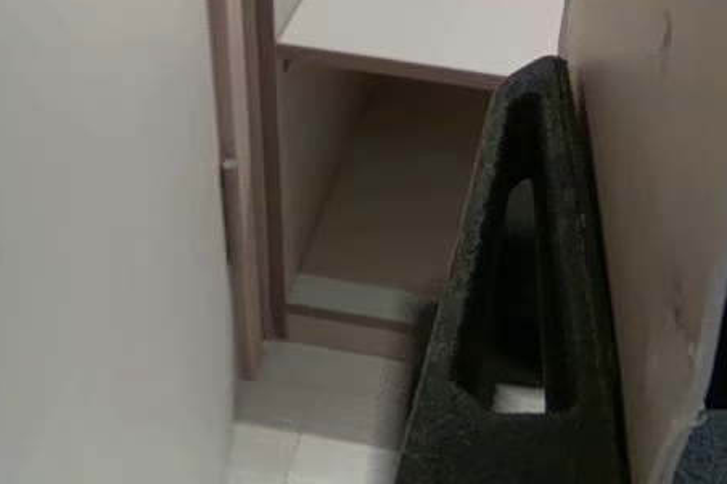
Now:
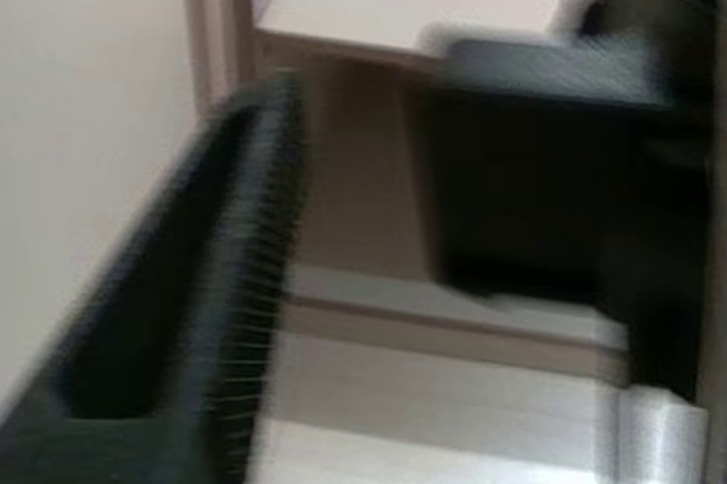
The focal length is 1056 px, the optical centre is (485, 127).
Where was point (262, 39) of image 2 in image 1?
[283, 53]
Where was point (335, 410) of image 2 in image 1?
[350, 422]
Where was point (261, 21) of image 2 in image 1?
[282, 35]
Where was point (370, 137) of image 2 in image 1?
[384, 150]
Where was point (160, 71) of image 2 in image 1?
[179, 84]
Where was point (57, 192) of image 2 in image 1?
[79, 202]
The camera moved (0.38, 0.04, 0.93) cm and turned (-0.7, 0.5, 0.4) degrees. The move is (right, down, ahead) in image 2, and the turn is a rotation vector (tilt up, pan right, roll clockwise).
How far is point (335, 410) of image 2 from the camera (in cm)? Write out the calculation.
Same point in image 1: (350, 422)
Lens distortion: small
Corrected for the turn = (350, 422) rotated by (0.7, -0.5, -0.4) degrees = (343, 409)
Shift in x = 343 − 335 = 8 px, too small to triangulate
Depth ≈ 115.3 cm
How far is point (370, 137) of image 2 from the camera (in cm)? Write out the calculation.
Same point in image 1: (384, 150)
Lens distortion: small
Corrected for the turn = (384, 150) rotated by (0.7, -0.5, -0.4) degrees = (375, 138)
Shift in x = 375 − 370 = 5 px, too small to triangulate
Depth ≈ 143.1 cm
